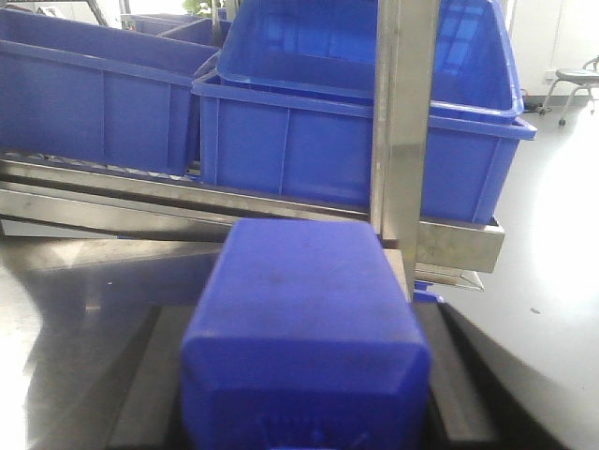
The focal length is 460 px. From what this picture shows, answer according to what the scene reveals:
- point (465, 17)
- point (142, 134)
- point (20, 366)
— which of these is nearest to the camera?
point (20, 366)

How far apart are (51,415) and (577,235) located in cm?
237.8

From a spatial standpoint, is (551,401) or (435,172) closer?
(551,401)

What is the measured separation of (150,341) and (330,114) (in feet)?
1.87

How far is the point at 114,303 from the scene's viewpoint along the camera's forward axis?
51.0 cm

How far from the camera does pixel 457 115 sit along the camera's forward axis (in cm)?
62.5

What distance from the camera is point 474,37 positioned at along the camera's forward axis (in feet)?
2.75

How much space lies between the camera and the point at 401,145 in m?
0.57

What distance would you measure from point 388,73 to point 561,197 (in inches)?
98.77

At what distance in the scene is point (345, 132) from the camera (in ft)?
2.12

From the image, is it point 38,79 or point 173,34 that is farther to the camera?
point 173,34

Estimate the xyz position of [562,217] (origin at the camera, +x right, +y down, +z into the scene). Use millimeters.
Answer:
(1349, 38, 2399)

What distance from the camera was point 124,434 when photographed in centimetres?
7.1

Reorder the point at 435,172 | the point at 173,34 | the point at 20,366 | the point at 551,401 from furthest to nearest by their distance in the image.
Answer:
the point at 173,34 > the point at 435,172 > the point at 20,366 > the point at 551,401

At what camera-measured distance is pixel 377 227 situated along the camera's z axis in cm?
61.8

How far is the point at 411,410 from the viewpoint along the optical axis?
0.08m

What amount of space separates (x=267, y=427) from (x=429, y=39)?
0.52 meters

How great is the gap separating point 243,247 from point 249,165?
22.84 inches

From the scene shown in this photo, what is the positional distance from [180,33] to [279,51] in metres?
0.28

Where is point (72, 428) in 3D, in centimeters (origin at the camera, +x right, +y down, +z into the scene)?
(-3.5, 3.4, 7.2)

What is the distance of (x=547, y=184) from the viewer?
9.291ft

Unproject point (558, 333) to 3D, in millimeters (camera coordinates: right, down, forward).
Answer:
(864, 410, 1566)

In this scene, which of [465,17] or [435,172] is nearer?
[435,172]
